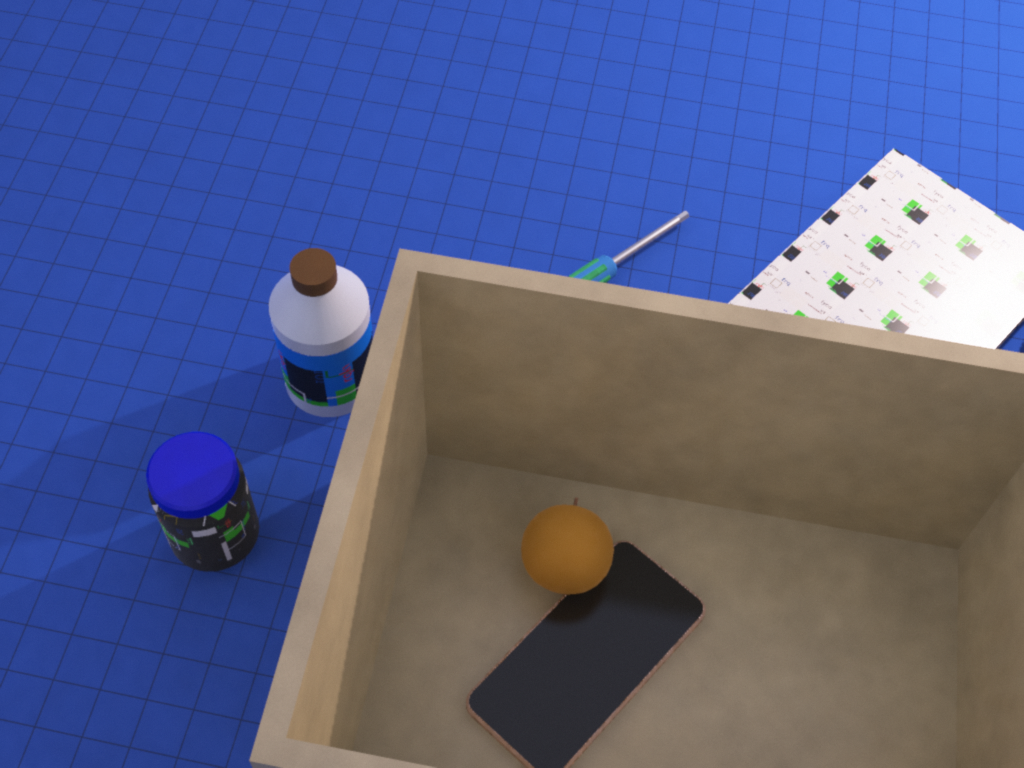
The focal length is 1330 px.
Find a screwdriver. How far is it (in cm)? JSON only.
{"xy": [608, 265], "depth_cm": 101.0}
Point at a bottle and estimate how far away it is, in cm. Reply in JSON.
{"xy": [321, 332], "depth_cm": 87.2}
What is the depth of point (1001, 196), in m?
1.082
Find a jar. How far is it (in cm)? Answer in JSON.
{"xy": [202, 501], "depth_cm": 81.2}
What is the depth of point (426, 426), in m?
0.904
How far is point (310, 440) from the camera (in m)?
0.945
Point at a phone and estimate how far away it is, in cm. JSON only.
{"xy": [585, 661], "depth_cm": 85.2}
